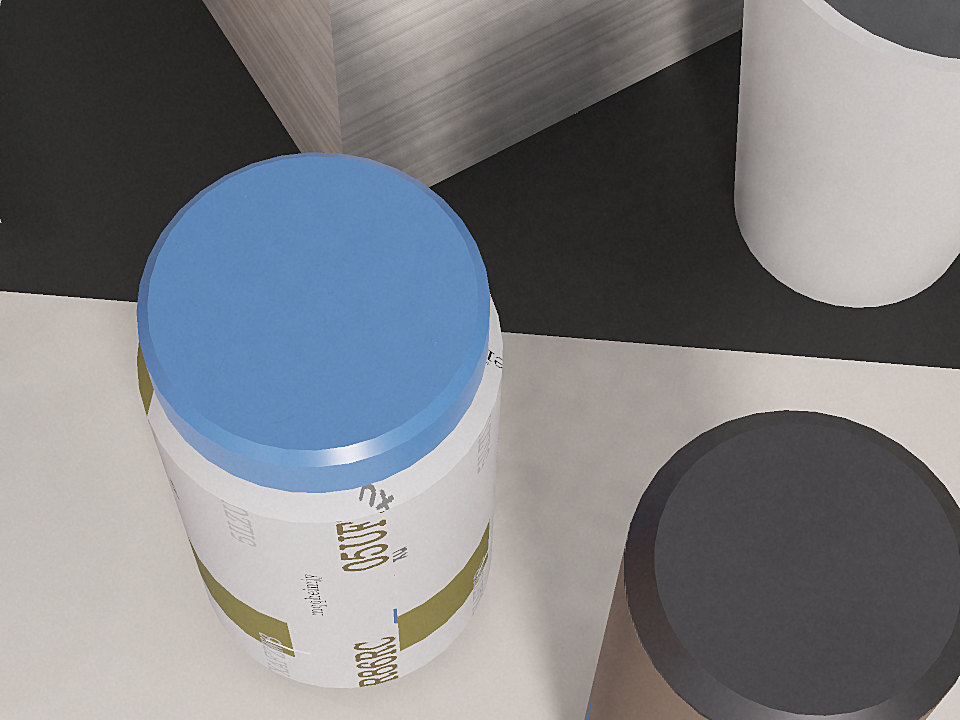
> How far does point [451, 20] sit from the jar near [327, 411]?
13.1 centimeters
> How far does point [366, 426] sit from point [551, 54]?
16.4 centimeters
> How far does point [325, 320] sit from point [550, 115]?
16.9 centimeters
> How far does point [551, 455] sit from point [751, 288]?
6.3 centimeters
